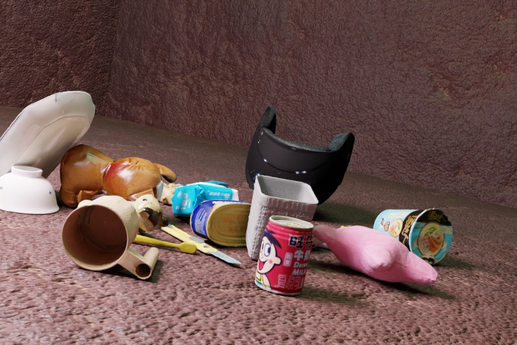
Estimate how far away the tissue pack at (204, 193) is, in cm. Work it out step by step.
Edges: (172, 211), (236, 190)
Real size ≈ 12.6 cm
Size in pixels = √((236 − 172)² + (211 − 190)²) = 67 px
Focal length ≈ 570 px
Distance from the camera = focal length × real size ÷ size in pixels = 570 × 12.6 ÷ 67 = 107.2 cm
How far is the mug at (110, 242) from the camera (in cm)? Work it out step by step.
Edges: (64, 249), (158, 249)
Real size ≈ 12.3 cm
Size in pixels = 158 − 64 = 94 px
Distance from the camera = focal length × real size ÷ size in pixels = 570 × 12.3 ÷ 94 = 74.6 cm
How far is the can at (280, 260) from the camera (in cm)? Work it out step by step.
Edges: (292, 217), (275, 294)
Real size ≈ 10.5 cm
Size in pixels = √((292 − 275)² + (294 − 217)²) = 79 px
Distance from the camera = focal length × real size ÷ size in pixels = 570 × 10.5 ÷ 79 = 75.8 cm
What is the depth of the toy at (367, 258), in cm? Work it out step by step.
Edges: (314, 226), (436, 280)
Real size ≈ 21.6 cm
Size in pixels = √((436 − 314)² + (280 − 226)²) = 133 px
Distance from the camera = focal length × real size ÷ size in pixels = 570 × 21.6 ÷ 133 = 92.6 cm
